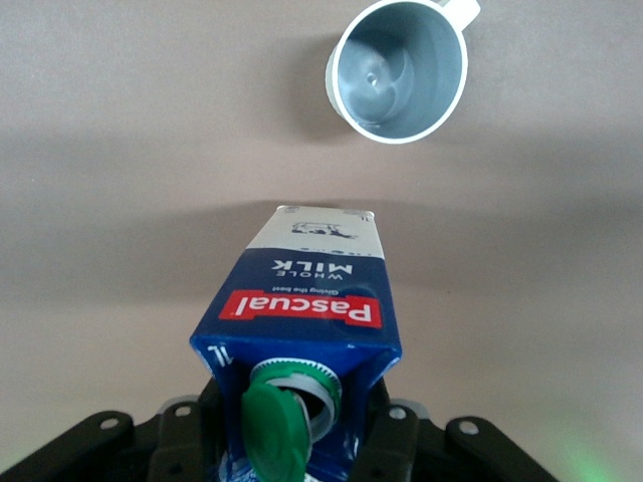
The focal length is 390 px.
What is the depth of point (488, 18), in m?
0.311
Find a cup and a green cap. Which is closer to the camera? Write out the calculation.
Cup: pixel (398, 62), depth ≈ 31.4 cm
Green cap: pixel (275, 429), depth ≈ 11.4 cm
Comparison: 11.4 < 31.4
Closer: green cap
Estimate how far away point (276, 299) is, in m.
0.146
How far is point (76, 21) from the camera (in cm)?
29.3
